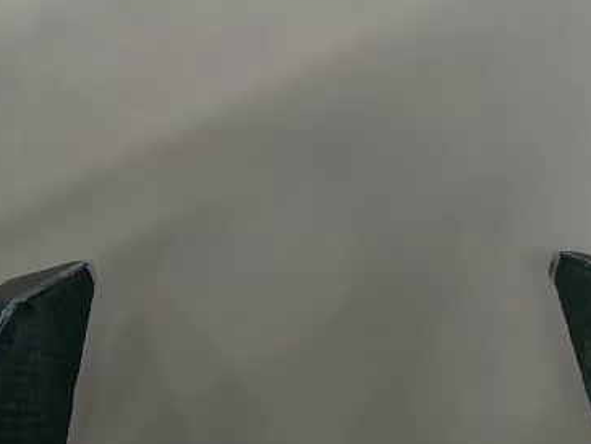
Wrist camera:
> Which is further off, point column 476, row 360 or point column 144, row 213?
point column 144, row 213
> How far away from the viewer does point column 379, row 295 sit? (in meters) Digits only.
0.106
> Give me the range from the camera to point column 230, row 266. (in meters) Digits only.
0.110
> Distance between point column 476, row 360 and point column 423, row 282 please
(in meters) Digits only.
0.015
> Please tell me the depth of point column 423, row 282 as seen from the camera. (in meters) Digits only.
0.107
